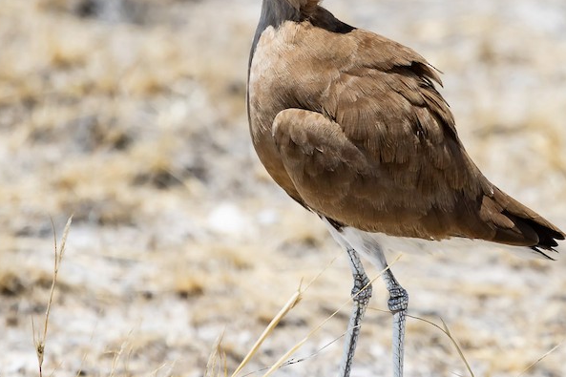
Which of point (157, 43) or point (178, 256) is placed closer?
point (178, 256)

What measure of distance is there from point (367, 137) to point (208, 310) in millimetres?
3977

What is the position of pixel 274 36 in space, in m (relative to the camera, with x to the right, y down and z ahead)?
(-0.03, -0.51, 8.20)

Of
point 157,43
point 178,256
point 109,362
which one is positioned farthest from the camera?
point 157,43

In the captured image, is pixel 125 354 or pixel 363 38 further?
pixel 125 354

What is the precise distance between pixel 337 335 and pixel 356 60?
12.9 ft

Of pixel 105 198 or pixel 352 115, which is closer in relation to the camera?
pixel 352 115

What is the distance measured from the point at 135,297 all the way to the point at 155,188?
2192 millimetres

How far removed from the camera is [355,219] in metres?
7.91

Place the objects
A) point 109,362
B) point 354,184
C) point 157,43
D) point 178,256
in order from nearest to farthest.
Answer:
point 354,184, point 109,362, point 178,256, point 157,43

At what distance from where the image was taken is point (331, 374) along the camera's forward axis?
1094cm

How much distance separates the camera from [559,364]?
11.4 meters

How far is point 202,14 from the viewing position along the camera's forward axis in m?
17.3

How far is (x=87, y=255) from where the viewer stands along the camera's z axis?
1246cm

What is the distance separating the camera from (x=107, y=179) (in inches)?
536

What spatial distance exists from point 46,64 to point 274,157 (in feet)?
25.0

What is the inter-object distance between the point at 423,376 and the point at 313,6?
319 cm

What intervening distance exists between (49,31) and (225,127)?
1.51 meters

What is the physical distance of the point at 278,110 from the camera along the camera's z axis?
7.83 meters

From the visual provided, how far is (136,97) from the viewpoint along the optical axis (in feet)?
49.3

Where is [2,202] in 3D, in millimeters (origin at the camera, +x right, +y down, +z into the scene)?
(-1483, 76, 13013)

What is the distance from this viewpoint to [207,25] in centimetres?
1702

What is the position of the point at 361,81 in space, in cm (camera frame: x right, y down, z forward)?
(25, -34, 793)
